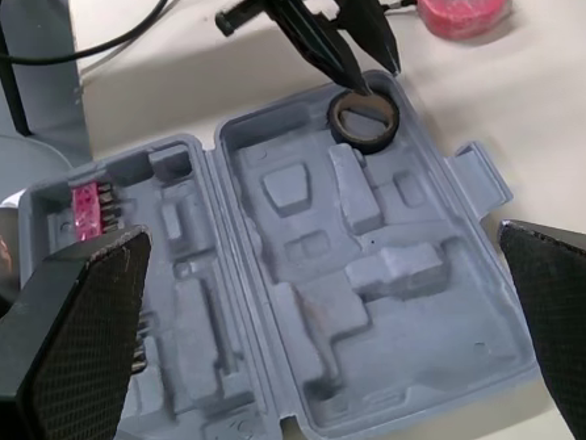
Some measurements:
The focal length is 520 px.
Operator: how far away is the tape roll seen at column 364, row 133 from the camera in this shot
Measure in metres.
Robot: about 0.318 metres
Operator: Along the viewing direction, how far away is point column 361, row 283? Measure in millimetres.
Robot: about 273 millimetres
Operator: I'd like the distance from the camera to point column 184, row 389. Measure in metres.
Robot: about 0.260 metres
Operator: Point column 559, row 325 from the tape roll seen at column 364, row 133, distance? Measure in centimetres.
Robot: about 24.3 centimetres
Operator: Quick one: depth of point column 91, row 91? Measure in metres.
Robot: about 0.380 metres
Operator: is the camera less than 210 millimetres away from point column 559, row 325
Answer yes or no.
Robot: yes
